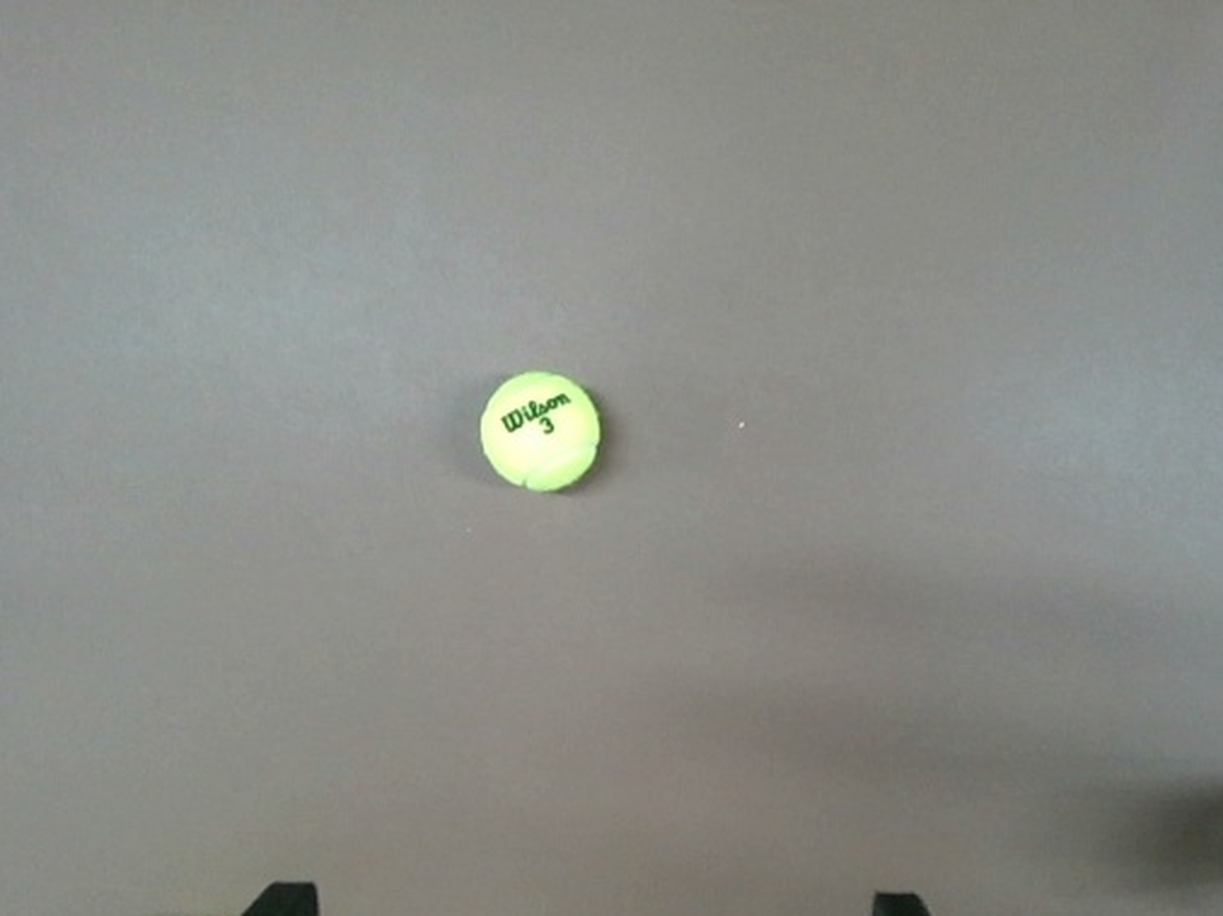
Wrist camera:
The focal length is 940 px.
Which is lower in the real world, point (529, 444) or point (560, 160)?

point (560, 160)

